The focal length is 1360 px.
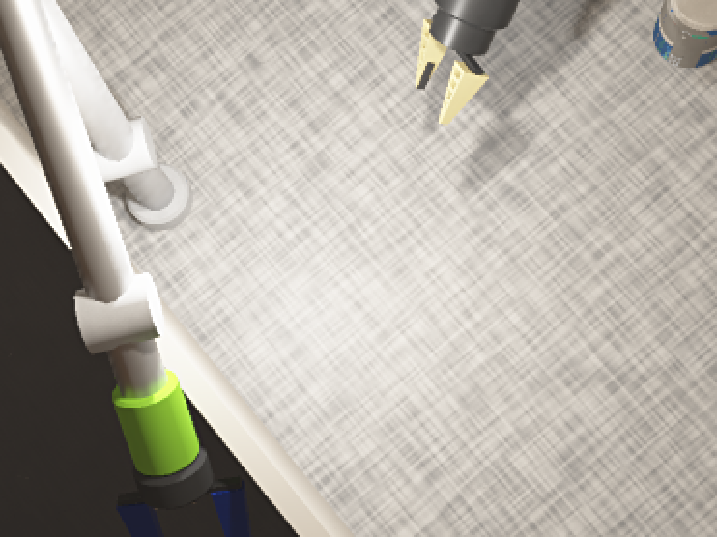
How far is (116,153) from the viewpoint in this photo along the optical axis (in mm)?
1284

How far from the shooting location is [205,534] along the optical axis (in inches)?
83.44

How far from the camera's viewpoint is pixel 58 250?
2229mm

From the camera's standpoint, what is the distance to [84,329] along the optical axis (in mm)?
1062

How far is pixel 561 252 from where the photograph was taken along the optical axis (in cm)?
147.6

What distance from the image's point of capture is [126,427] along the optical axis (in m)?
1.114

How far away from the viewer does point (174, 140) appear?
153.1cm

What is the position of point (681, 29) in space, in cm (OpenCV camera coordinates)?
(33.0, -24.4, 141.5)

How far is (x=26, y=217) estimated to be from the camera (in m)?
2.245

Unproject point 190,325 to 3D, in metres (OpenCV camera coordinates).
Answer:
(-0.185, 0.063, 1.487)

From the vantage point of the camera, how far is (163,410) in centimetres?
110.3

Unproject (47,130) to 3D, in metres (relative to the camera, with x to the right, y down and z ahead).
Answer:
(-0.236, -0.105, 1.016)
